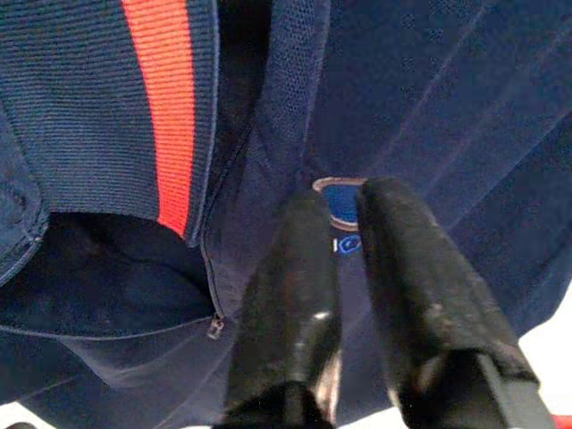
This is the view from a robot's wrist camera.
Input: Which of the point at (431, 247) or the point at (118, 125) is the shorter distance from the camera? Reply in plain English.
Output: Should be the point at (431, 247).
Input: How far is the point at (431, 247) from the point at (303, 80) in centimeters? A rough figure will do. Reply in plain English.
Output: About 5 cm.
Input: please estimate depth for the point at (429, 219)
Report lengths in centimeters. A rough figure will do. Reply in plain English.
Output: About 7 cm.
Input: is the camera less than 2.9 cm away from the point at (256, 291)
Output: No
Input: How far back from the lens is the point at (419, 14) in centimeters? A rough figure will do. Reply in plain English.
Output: About 9 cm.
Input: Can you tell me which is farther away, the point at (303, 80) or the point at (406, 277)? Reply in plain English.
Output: The point at (303, 80).
